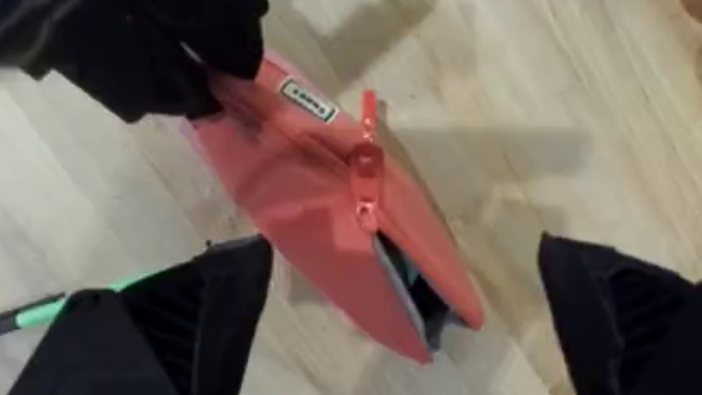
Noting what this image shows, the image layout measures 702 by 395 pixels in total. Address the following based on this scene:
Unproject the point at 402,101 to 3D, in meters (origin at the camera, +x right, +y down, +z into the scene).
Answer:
(0.035, -0.064, 0.392)

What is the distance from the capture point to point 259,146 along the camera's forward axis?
1.068ft

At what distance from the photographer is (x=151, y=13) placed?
0.827 ft

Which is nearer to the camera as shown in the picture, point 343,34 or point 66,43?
point 66,43

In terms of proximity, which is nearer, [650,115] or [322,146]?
[322,146]

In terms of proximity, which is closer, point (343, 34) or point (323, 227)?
point (323, 227)

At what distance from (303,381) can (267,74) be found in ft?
0.708

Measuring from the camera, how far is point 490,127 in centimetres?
39.3

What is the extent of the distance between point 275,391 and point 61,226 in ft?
0.592

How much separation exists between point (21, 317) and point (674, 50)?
471 millimetres

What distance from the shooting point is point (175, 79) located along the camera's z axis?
285 mm

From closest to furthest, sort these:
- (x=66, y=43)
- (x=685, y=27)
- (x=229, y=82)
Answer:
(x=66, y=43) < (x=229, y=82) < (x=685, y=27)

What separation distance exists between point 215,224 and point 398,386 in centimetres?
17.0

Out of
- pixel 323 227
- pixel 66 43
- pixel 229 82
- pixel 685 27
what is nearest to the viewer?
pixel 66 43

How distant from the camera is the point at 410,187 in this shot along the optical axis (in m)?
0.328

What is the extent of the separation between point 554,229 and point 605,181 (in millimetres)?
49

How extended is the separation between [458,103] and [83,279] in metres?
0.277

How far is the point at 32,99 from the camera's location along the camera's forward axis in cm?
39.5

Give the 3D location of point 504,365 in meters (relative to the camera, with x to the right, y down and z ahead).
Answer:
(0.110, 0.120, 0.408)

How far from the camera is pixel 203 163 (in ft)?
1.305

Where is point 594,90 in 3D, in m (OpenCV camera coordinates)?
(0.166, -0.074, 0.390)

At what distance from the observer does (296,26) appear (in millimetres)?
389

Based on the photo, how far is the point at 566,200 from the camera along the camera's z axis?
1.301 ft
